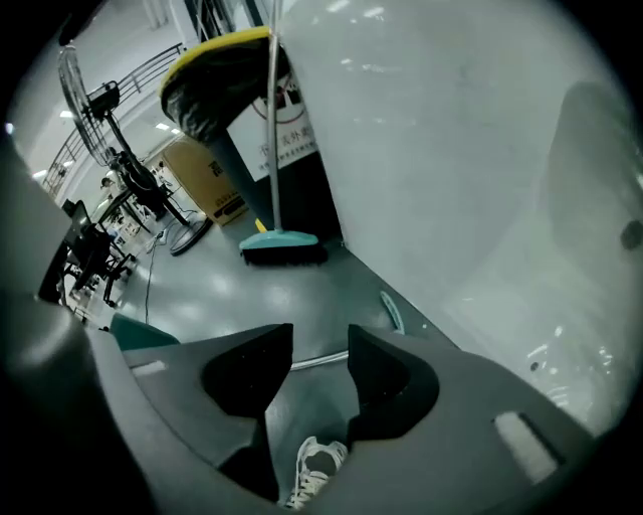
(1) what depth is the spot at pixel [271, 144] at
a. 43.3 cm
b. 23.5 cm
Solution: b
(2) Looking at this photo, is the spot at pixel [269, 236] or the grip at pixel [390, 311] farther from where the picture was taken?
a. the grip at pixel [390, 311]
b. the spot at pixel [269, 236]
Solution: b
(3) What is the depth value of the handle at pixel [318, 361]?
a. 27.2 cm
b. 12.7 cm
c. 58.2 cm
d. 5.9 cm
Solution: a
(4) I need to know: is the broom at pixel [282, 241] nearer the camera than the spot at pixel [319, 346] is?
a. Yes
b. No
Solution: b
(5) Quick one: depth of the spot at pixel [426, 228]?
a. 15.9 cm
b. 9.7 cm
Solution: a
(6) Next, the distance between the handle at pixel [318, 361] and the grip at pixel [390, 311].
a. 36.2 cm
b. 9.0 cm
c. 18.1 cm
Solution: c
